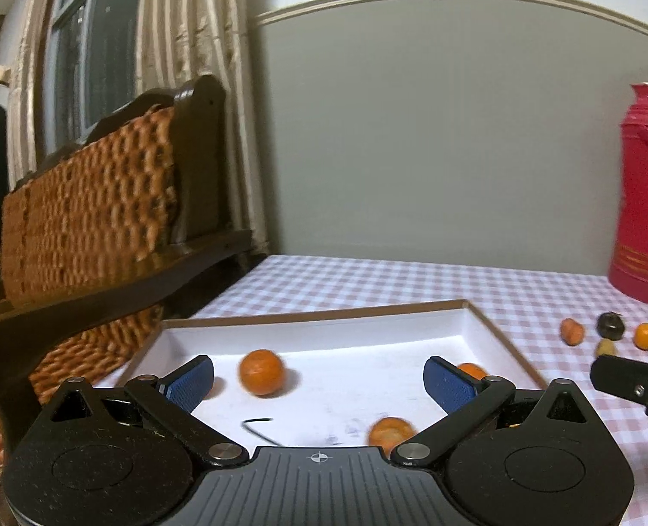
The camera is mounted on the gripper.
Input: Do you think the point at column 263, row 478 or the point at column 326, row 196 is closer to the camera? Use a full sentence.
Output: Of the point at column 263, row 478 and the point at column 326, row 196, the lower depth value goes to the point at column 263, row 478.
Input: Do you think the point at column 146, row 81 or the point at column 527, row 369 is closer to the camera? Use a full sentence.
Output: Of the point at column 146, row 81 and the point at column 527, row 369, the lower depth value goes to the point at column 527, row 369.
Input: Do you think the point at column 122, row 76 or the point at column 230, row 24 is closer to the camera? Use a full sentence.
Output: Of the point at column 122, row 76 and the point at column 230, row 24, the lower depth value goes to the point at column 230, row 24.
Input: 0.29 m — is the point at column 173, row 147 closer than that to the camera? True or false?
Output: false
